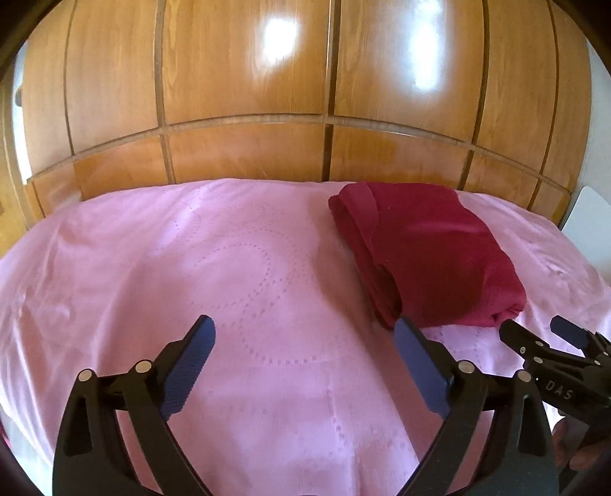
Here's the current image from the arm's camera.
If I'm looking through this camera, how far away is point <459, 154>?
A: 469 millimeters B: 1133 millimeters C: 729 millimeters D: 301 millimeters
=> A
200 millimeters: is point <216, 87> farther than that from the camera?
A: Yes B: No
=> A
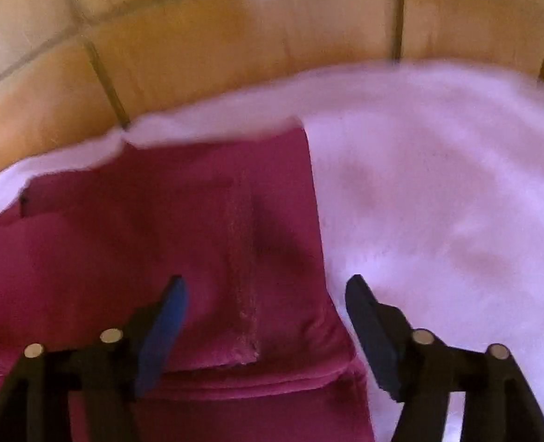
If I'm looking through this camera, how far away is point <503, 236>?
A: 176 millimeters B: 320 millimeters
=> A
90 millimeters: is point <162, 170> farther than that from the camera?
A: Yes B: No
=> A
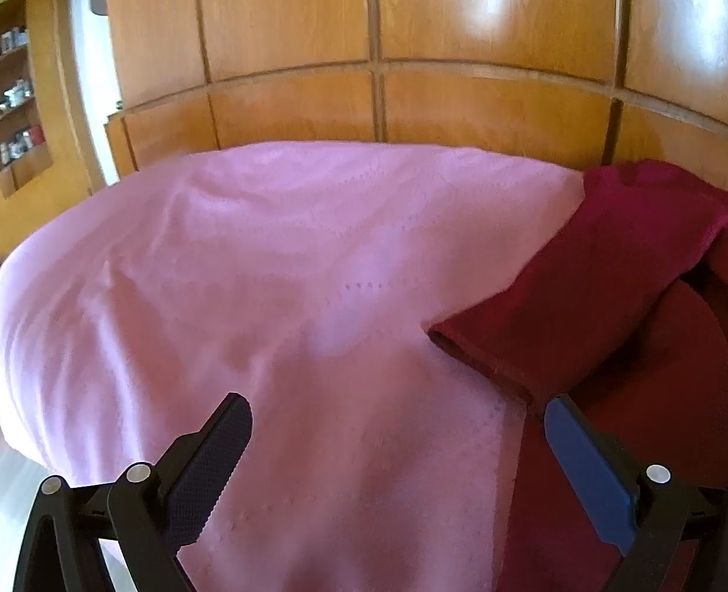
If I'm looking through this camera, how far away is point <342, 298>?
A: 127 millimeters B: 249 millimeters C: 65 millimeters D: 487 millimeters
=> B
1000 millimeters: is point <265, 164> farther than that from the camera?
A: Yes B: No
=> B
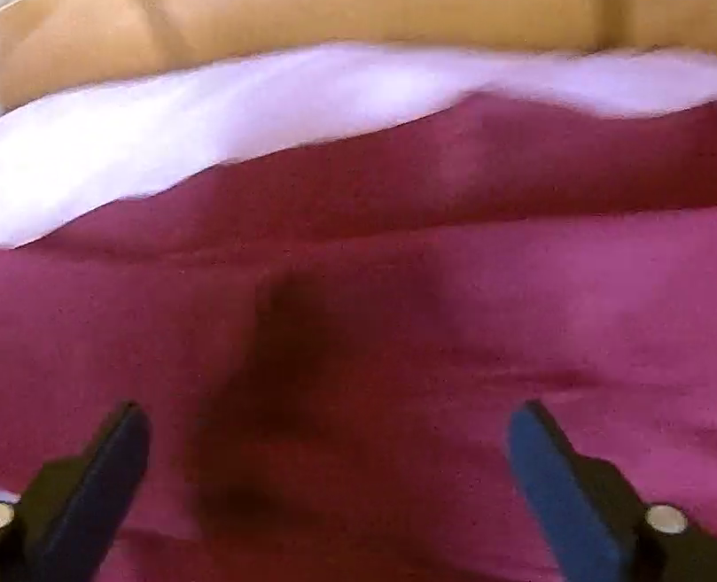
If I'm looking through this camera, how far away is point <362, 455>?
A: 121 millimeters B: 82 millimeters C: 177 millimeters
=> C
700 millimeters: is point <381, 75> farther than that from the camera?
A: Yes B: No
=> B
